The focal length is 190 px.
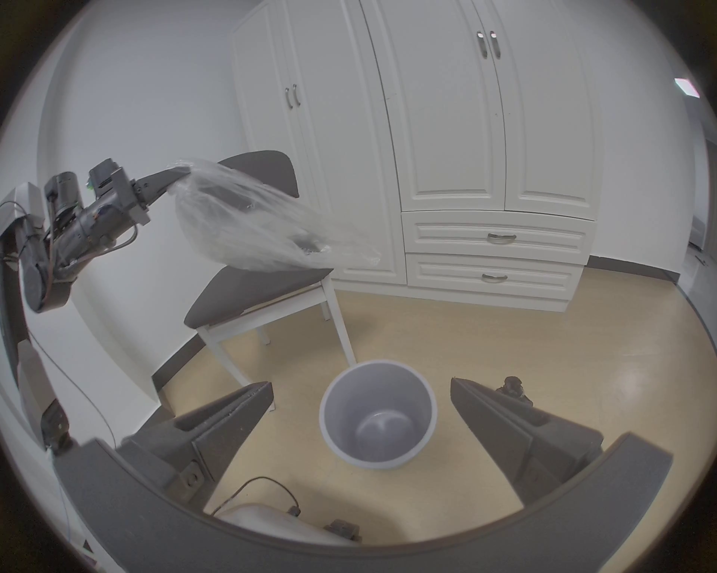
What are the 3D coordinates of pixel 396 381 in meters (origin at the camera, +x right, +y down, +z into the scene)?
(0.088, 0.226, 0.435)

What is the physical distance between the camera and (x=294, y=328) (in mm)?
953

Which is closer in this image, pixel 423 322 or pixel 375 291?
pixel 423 322

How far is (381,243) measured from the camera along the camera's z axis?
2.891ft

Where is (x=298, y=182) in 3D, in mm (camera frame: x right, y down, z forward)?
(-305, -523, 873)

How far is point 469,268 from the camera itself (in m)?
0.759

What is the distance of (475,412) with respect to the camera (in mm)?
69

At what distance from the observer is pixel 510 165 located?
1.589 ft

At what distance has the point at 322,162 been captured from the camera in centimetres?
76.6

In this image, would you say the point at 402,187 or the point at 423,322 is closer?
the point at 402,187

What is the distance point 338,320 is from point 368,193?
1.805 feet

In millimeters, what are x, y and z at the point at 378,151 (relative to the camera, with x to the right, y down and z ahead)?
(74, -521, 653)

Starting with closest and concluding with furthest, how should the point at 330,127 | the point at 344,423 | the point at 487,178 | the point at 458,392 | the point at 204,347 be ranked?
1. the point at 458,392
2. the point at 344,423
3. the point at 487,178
4. the point at 330,127
5. the point at 204,347

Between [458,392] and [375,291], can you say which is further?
[375,291]

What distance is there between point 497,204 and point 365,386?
74.1cm

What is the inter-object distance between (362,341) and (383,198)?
23.76 inches

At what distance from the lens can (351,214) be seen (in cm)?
86.2

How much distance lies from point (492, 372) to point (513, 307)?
0.392 m

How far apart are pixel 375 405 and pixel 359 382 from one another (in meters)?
0.134

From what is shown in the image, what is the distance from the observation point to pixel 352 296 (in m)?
1.109

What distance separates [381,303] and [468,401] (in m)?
0.929

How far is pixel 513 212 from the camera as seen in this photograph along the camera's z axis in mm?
559

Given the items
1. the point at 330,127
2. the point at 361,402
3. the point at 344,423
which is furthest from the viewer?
the point at 330,127
